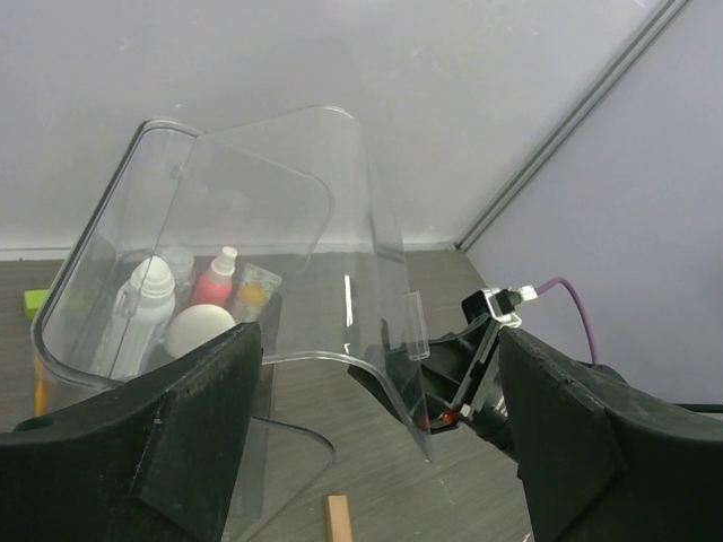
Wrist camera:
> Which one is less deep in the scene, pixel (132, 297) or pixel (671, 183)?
Pixel (132, 297).
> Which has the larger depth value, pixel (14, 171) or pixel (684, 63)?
Pixel (684, 63).
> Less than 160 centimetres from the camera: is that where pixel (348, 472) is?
Yes.
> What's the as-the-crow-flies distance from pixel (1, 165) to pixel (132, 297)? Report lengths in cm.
Approx. 31.0 centimetres.
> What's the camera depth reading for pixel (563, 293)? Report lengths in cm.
Approx. 96.6 centimetres.
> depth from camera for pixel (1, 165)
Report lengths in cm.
Approx. 54.7 centimetres.
